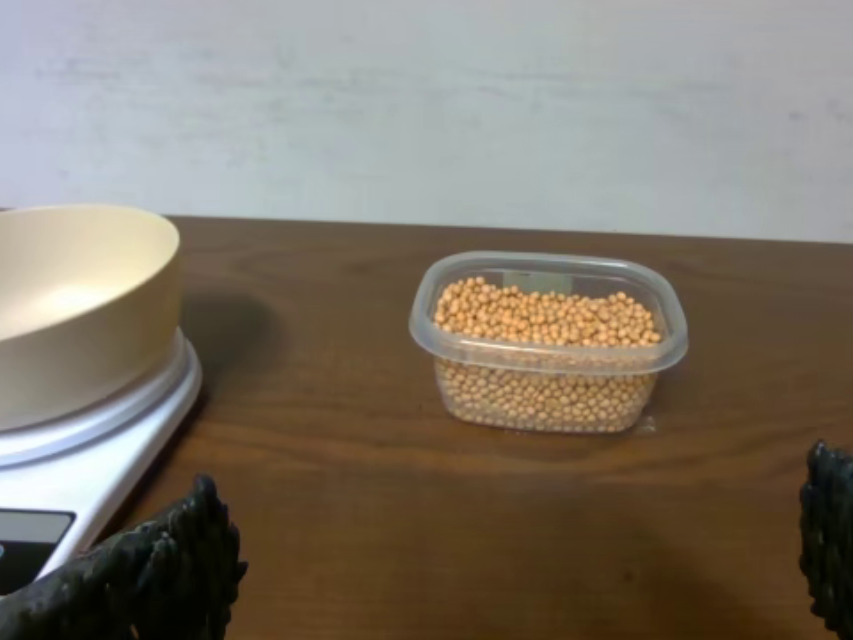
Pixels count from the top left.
Give the straight-line distance between the scale at x=36, y=480 and the tool tip.
[a] 503 mm [b] 293 mm [c] 170 mm [d] 99 mm
Answer: [b] 293 mm
Straight-line distance, gripper fingertips to the bowl at x=55, y=274?
[a] 398 mm [b] 704 mm
Answer: [a] 398 mm
